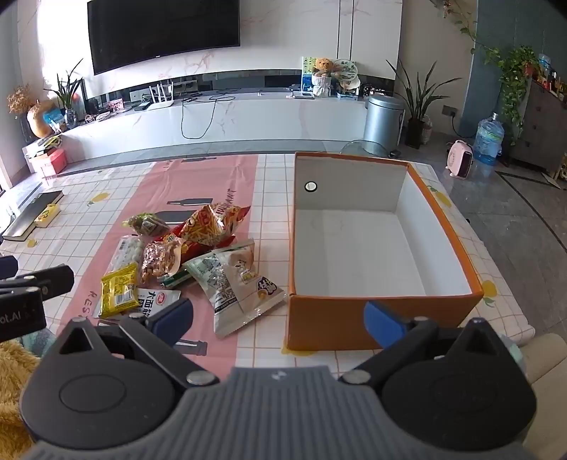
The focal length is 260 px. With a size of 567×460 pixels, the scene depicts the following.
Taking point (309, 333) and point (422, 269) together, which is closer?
point (309, 333)

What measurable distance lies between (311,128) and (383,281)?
5.426 feet

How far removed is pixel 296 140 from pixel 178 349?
1784 millimetres

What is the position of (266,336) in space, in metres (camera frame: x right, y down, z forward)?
(-0.018, 0.125, 0.321)

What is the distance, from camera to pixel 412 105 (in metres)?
1.72

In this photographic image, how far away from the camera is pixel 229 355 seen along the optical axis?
0.30 m

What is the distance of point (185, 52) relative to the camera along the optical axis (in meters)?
1.48

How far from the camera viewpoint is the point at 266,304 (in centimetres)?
34.2

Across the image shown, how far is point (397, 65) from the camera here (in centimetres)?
164.4

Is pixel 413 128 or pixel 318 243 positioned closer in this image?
pixel 318 243

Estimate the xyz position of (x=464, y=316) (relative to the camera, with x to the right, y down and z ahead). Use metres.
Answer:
(0.219, 0.093, 0.250)

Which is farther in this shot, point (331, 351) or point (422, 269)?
point (422, 269)

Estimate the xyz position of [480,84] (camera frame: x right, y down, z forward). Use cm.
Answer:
(187.0, -144.7, 162.7)

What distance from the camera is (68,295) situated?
0.34m

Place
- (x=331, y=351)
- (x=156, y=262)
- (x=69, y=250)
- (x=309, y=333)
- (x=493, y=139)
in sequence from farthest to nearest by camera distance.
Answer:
(x=493, y=139)
(x=69, y=250)
(x=156, y=262)
(x=331, y=351)
(x=309, y=333)

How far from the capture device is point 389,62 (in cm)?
162.7

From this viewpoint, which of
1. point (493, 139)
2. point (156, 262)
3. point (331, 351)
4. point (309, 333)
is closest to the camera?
point (309, 333)

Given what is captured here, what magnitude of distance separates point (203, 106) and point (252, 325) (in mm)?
1745

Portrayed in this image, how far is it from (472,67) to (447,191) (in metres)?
1.43

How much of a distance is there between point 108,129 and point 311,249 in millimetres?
2062

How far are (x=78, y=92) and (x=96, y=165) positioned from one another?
79.5 cm

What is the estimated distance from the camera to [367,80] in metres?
1.75

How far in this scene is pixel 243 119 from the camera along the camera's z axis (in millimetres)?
1730
